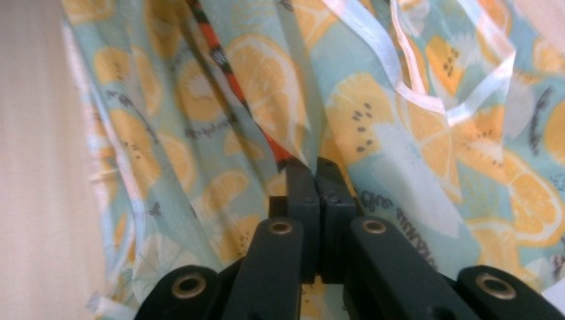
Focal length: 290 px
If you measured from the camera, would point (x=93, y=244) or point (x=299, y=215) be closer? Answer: Point (x=299, y=215).
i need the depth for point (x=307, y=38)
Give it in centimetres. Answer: 12.5 cm.
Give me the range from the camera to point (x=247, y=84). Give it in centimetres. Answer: 13.6 cm.
